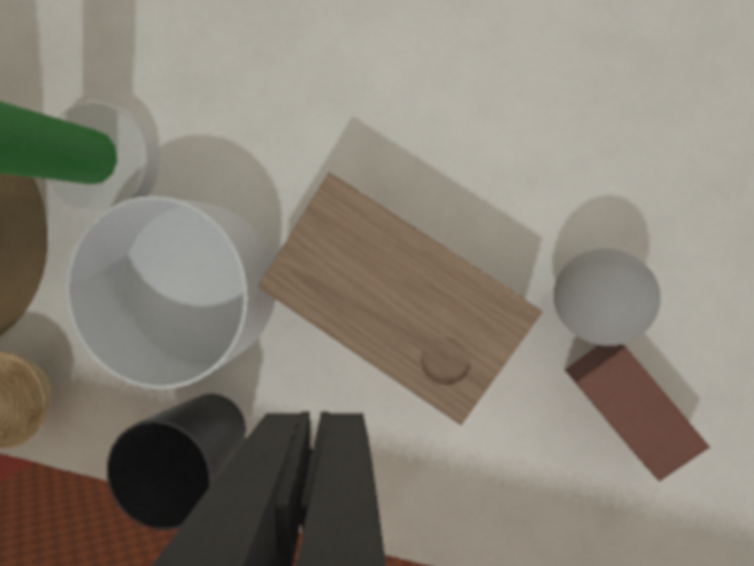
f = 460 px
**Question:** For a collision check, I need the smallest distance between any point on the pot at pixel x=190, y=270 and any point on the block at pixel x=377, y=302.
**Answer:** 0.005m

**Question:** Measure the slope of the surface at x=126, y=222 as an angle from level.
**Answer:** 90°

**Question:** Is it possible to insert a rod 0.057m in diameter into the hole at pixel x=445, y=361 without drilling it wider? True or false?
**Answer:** false

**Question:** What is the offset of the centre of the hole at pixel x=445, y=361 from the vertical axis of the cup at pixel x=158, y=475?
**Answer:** 0.207m

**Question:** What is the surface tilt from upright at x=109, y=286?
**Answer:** 1°

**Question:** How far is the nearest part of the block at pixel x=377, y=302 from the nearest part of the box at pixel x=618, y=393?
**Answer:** 0.053m

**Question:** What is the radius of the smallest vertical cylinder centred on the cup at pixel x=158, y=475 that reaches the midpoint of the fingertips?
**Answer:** 0.205m

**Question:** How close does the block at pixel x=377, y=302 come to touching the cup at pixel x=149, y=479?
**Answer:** 0.103m

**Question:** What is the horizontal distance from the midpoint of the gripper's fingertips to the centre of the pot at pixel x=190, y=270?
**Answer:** 0.172m

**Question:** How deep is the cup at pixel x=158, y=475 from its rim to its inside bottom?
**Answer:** 0.075m

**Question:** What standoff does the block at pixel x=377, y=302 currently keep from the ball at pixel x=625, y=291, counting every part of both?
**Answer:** 0.013m

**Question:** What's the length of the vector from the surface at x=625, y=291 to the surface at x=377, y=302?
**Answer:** 0.153m

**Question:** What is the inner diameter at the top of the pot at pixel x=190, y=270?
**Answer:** 0.131m

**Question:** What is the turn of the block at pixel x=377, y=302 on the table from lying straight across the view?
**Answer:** 33°

